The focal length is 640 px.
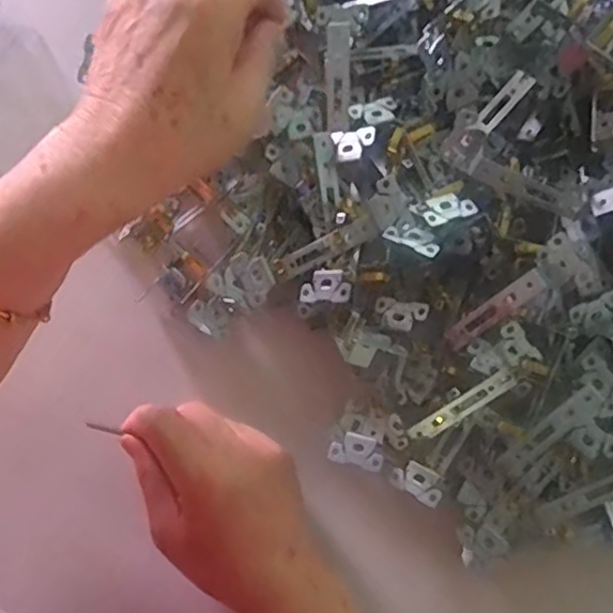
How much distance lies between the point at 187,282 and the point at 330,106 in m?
0.142

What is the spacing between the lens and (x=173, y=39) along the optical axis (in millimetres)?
303

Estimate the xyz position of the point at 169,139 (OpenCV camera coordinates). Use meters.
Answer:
(-0.063, -0.074, 0.308)

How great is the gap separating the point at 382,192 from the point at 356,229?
0.032m

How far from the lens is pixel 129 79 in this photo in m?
0.307

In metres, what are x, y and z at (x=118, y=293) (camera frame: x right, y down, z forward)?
(-0.126, -0.006, 0.432)

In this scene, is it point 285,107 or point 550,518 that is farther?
point 285,107

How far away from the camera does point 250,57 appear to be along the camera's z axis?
1.144ft

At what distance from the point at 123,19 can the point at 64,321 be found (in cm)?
19.4

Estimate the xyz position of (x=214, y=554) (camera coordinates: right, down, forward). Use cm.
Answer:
(-5.0, 13.5, 33.1)

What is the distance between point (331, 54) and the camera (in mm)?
425

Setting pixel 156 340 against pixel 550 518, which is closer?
pixel 550 518

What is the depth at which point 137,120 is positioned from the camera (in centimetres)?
30.1

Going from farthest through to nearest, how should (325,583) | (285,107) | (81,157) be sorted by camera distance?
(285,107) → (325,583) → (81,157)

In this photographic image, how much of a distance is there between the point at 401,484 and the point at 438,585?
0.260ft

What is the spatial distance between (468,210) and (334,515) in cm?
20.9

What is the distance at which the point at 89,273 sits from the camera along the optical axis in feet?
1.415

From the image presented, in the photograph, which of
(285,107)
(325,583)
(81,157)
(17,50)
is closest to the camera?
(81,157)

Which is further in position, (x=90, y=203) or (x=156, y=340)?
(x=156, y=340)

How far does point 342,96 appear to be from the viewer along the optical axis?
1.391 feet

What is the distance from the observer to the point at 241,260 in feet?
1.280

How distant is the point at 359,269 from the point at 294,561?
0.587 ft

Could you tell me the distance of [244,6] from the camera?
0.318 meters
